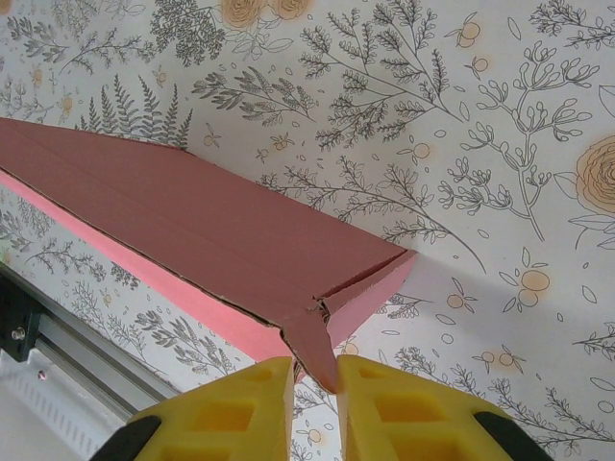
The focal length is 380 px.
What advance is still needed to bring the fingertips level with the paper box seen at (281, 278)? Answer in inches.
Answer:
1.6 in
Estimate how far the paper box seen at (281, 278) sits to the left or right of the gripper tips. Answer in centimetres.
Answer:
left by 1.1 cm
